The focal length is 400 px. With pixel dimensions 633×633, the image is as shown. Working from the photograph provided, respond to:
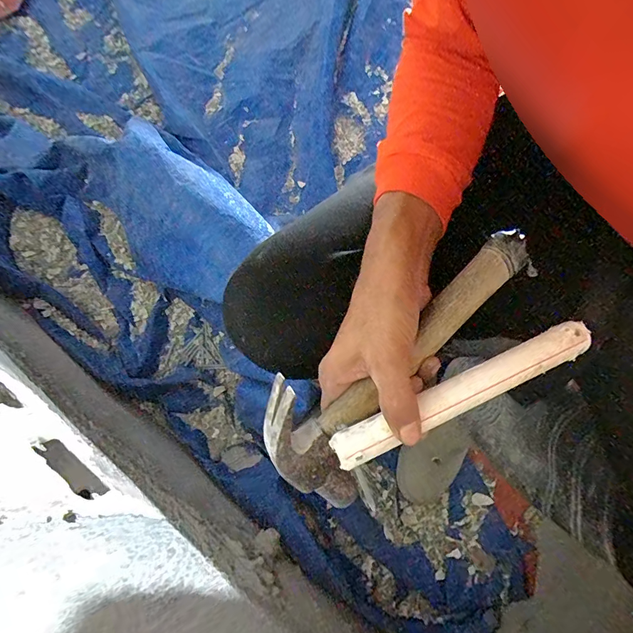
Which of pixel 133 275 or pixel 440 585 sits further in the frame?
pixel 133 275

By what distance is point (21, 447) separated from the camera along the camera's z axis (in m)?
0.415

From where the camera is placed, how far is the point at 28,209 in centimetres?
83.7

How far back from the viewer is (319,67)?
0.973 metres

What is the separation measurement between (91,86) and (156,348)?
69.6 centimetres

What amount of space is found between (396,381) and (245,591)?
1.246ft

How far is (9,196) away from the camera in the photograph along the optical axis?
828 mm

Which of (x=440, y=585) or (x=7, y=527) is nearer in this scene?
(x=7, y=527)

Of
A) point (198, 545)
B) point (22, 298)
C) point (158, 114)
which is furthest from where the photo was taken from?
point (158, 114)

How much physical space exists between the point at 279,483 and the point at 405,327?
516mm

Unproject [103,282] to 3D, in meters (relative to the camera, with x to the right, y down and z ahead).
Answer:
(-0.442, -0.071, 0.825)

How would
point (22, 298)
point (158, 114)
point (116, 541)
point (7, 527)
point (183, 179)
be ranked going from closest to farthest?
point (7, 527), point (116, 541), point (183, 179), point (22, 298), point (158, 114)

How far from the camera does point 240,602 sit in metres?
0.451

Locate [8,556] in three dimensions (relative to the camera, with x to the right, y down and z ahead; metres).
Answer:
(-0.215, 0.168, 0.278)

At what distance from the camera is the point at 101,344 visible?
77.4 centimetres

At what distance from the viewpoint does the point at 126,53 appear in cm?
100.2

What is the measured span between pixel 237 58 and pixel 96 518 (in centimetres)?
105.3

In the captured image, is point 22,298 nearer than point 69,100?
Yes

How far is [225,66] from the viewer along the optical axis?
1.011m

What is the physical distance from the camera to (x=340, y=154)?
93.9 cm

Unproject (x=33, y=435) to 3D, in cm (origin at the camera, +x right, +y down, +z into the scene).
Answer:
(-31.5, 13.3, 44.2)

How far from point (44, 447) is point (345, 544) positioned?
1.653 feet

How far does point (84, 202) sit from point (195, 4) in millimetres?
619
